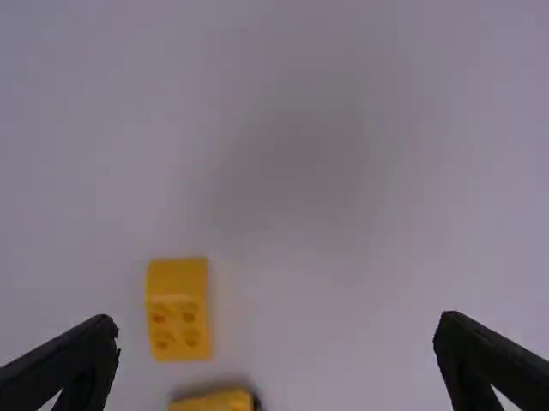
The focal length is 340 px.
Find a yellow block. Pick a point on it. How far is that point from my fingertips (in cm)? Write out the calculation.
Where the fingertips would meet: pixel (278, 332), depth ≈ 9.5 cm
Yellow block: pixel (176, 290), depth ≈ 17.4 cm
Forward = object depth - fingertip depth = 17.4 - 9.5 = 7.9 cm
Right of the fingertips ≈ -5.2 cm
Down from the fingertips ≈ 0.7 cm
Total distance = sqrt(forward^2 + right^2 + down^2) = sqrt(7.9^2 + (-5.2)^2 + 0.7^2) = 9.5 cm
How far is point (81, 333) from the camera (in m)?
0.08
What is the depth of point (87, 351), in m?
0.08
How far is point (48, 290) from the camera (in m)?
0.19
